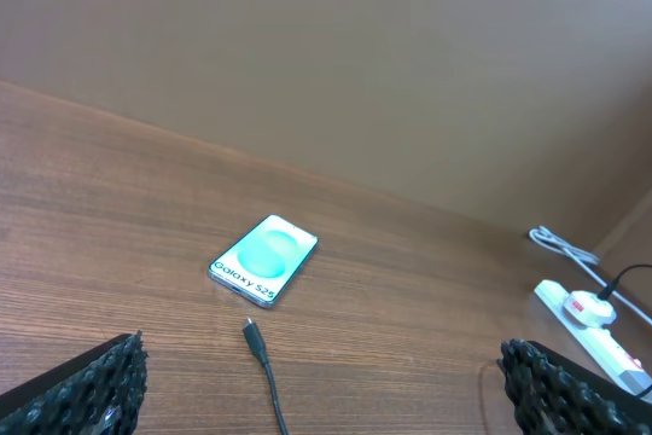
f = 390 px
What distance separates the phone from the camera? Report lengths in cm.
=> 38.6cm
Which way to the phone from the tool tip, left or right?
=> left
